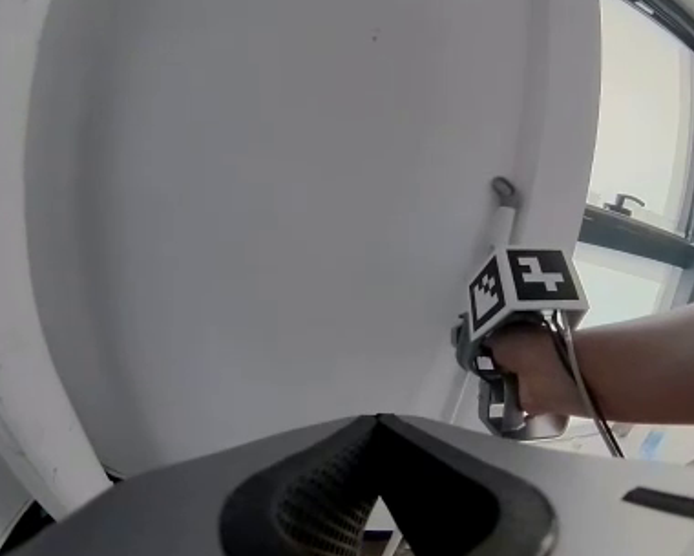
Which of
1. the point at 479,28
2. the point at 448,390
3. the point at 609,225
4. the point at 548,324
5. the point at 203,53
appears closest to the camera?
the point at 548,324

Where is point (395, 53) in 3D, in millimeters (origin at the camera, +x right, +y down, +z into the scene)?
(53, -265, 267)

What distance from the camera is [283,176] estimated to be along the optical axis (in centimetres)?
32.1

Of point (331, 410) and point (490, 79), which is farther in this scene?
point (331, 410)

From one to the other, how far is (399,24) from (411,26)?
1.6 centimetres

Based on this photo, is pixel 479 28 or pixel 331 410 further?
pixel 331 410

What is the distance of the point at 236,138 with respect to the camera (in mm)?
308

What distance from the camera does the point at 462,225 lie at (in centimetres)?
32.9

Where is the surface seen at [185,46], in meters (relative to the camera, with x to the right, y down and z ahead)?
(-0.216, -0.298, 0.268)

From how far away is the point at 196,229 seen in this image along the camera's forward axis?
1.136 ft

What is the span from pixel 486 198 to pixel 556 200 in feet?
0.303

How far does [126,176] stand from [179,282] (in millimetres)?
172

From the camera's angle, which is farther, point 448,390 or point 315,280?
point 448,390

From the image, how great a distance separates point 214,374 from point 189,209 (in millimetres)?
260

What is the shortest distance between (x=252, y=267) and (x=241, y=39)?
0.295 meters

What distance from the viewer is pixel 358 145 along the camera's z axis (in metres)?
0.305

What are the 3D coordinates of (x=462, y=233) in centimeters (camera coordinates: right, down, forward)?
(14.9, -5.8, 33.2)

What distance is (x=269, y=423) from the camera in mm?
448

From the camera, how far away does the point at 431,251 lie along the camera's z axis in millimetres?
341

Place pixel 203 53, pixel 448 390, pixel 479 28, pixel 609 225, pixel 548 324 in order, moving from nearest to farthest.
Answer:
pixel 548 324
pixel 479 28
pixel 203 53
pixel 448 390
pixel 609 225

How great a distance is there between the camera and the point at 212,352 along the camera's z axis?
406mm

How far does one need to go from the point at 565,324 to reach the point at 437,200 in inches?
8.20

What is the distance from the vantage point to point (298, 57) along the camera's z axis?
0.274 m
